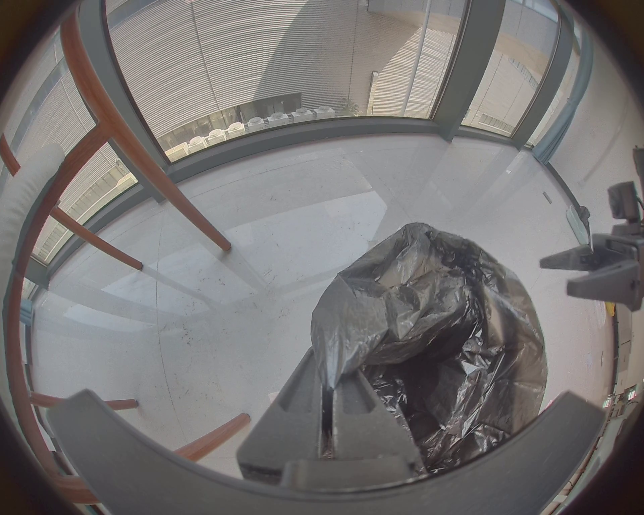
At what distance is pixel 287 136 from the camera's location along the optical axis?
0.60 metres

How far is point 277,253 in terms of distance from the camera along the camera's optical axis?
0.44 metres

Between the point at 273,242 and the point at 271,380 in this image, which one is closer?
the point at 271,380

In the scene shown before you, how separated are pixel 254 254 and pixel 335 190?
1.043ft

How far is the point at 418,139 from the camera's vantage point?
721mm

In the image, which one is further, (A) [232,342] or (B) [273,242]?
(B) [273,242]

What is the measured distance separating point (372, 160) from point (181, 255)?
2.431 feet

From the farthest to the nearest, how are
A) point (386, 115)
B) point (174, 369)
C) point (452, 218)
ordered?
point (386, 115) → point (452, 218) → point (174, 369)

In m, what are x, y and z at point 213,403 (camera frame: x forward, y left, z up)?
(0.275, 0.239, -0.324)

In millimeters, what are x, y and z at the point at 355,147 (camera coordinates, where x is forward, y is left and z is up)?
(648, -143, 460)

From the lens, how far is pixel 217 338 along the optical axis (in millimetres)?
343

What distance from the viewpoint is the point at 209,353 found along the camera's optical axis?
1.069 feet

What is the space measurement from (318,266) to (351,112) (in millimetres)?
742

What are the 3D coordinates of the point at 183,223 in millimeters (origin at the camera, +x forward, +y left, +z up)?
(479, 455, 113)

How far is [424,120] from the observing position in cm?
74.2

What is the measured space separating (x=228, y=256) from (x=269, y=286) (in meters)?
0.15

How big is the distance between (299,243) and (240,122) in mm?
572

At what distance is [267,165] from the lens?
590 millimetres

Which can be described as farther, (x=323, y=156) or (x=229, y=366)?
(x=323, y=156)

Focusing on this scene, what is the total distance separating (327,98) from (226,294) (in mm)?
822

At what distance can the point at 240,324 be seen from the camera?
36.2 centimetres

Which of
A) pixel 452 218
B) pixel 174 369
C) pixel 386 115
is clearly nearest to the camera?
pixel 174 369

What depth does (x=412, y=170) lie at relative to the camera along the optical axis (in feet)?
1.98
